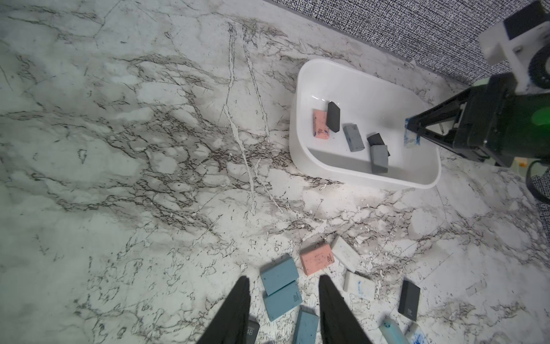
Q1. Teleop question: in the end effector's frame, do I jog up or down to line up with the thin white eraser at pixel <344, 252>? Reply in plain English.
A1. To aim directly at the thin white eraser at pixel <344, 252>, the end effector must shift, in its own frame, down.

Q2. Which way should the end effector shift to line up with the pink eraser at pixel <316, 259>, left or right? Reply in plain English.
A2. From what I can see, right.

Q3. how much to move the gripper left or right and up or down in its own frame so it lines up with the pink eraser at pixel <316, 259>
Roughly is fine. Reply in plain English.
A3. Aligning the claw with the pink eraser at pixel <316, 259> in the gripper frame takes 2 in to the right and 5 in down.

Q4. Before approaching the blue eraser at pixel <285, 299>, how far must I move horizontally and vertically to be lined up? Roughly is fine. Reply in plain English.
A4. That's 0 in to the right and 5 in down.

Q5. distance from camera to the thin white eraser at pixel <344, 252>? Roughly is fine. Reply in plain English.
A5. Roughly 10 in.

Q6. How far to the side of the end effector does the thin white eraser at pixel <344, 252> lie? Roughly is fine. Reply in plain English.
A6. 3 in to the right, approximately.

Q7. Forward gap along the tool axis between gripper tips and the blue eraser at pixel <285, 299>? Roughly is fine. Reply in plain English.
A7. About 3 in, forward only.

